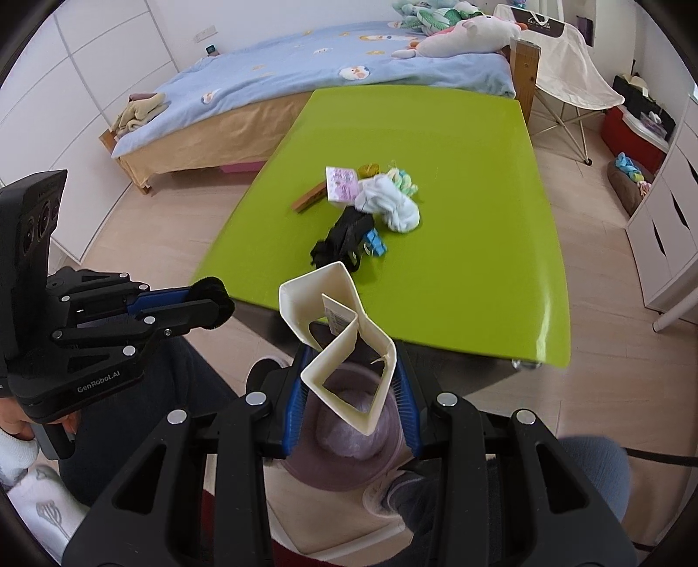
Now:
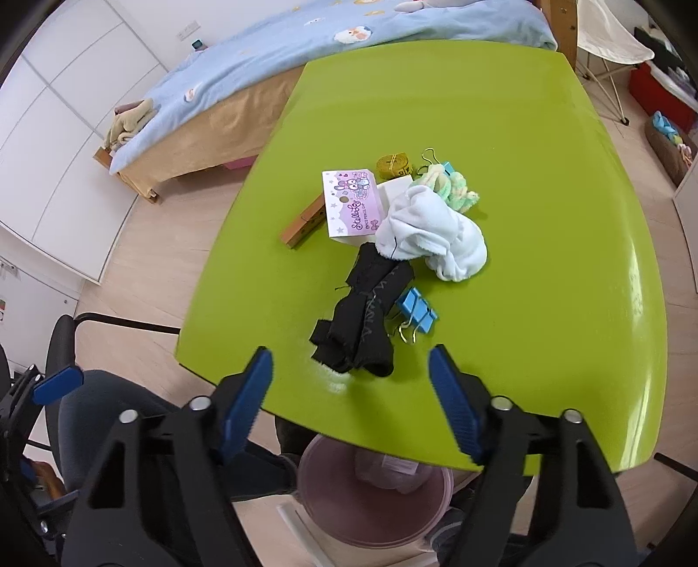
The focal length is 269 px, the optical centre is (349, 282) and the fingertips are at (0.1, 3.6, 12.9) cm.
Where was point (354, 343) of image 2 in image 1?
[339, 244]
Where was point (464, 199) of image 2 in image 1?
[409, 189]
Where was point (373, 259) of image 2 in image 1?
[351, 213]
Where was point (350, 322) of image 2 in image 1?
[337, 236]
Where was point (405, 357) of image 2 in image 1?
[366, 267]
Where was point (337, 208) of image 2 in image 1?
[334, 187]
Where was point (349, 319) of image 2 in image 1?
[337, 234]
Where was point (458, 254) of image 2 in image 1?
[401, 215]
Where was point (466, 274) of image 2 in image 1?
[405, 228]
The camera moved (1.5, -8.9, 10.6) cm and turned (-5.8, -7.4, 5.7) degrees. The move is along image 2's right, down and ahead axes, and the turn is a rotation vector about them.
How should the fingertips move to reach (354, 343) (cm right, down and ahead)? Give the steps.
In image 1: (339, 244)
Lens distortion: small
With the camera's turn undone = (339, 244) rotated by (5.8, 7.4, -5.7) degrees = (369, 215)
Shift in y = 215 - 343 = -128 px
Pixels from centre = 215 - 282 = -67 px
Depth = (focal length * move down - pixels from centre * move ahead) / shift = (269 * (-8.9) - (-67) * 10.6) / (-128) = (-2394.1 - (-710.2)) / (-128) = -1683.9 / (-128) = 13.2 cm
Right of the camera = (x - centre x) * depth / focal length = (354 - 349) * 13.2 / 269 = 0.2 cm
Down from the camera = (y - centre y) * depth / focal length = (343 - 282) * 13.2 / 269 = 3.0 cm
Offset = (right, down, depth) - fingertips = (0.2, 3.0, 13.2) - (0.1, 3.6, 12.9) = (0.1, -0.6, 0.3) cm
Between the fingers? yes
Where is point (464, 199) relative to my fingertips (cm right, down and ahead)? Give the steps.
In image 1: (409, 189)
Lens distortion: noticeable, but triangulation still works here
With the camera's turn undone = (409, 189) rotated by (5.8, 7.4, -5.7) degrees = (438, 145)
Shift in y = 145 - 199 = -54 px
Pixels from centre = 145 - 282 = -137 px
Depth = (focal length * move down - pixels from centre * move ahead) / shift = (269 * (-8.9) - (-137) * 10.6) / (-54) = (-2394.1 - (-1452.2)) / (-54) = -941.9 / (-54) = 17.4 cm
Right of the camera ~ 8.3 cm
Down from the camera ~ -6.0 cm
Offset = (right, down, depth) - fingertips = (8.3, -6.0, 17.4) - (0.1, 3.6, 12.9) = (8.2, -9.6, 4.5) cm
Between the fingers? no
